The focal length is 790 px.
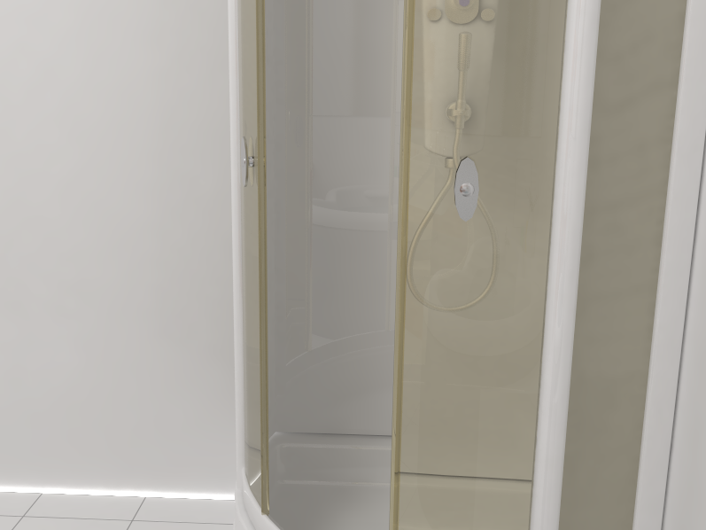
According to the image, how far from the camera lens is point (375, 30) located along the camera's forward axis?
2.12m

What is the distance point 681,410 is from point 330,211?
3.71 ft

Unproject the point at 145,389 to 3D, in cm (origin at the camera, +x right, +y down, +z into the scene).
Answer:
(-64, 38, 242)

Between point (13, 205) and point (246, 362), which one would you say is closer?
point (246, 362)

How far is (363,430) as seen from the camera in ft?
7.86

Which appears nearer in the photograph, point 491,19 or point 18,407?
point 491,19

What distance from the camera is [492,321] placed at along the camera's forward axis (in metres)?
1.39

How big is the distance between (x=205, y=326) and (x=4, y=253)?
0.63 metres

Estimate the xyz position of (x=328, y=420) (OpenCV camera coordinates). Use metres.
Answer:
(-0.08, 0.47, 2.39)

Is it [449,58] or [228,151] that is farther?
[228,151]

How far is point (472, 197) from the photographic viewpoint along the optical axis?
1.33 metres

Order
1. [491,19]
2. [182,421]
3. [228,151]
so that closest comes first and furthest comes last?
[491,19]
[228,151]
[182,421]

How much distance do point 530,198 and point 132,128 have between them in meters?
1.32

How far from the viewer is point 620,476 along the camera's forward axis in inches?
57.6

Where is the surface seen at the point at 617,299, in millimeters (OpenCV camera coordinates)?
(463, 60, 1378)

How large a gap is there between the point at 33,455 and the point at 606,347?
188 cm

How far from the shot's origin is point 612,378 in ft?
4.64

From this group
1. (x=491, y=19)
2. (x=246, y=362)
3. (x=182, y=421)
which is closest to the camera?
(x=491, y=19)

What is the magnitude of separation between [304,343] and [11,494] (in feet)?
3.51

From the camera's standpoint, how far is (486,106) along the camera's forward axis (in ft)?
4.30

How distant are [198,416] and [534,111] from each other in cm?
155

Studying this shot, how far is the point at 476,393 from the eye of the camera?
1427 mm

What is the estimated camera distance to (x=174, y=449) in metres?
2.46
